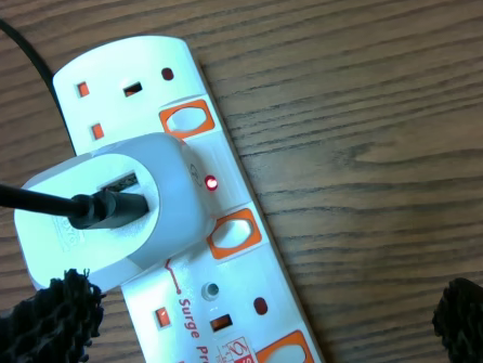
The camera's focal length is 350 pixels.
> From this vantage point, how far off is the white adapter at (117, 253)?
114 mm.
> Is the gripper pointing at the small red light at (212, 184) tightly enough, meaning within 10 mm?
No.
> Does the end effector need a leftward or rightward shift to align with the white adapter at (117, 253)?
Left.
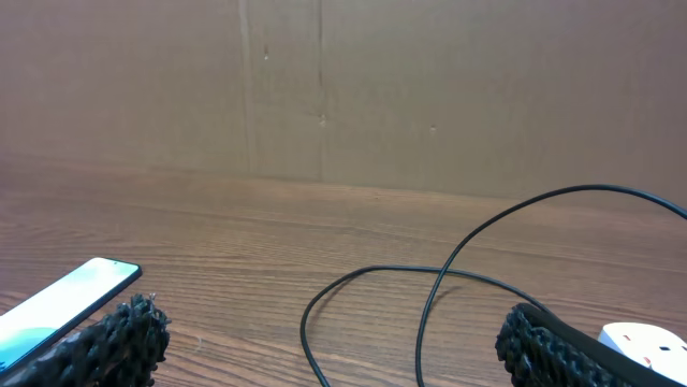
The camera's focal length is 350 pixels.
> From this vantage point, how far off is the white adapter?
291 mm.
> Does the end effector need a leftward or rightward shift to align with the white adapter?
Right.
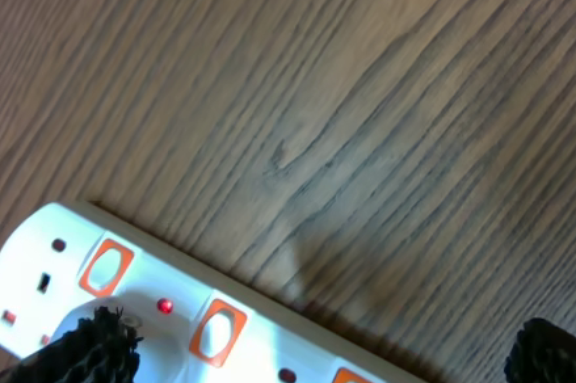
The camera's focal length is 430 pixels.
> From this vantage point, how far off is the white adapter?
156 mm.
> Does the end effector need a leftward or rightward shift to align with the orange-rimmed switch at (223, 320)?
Left.
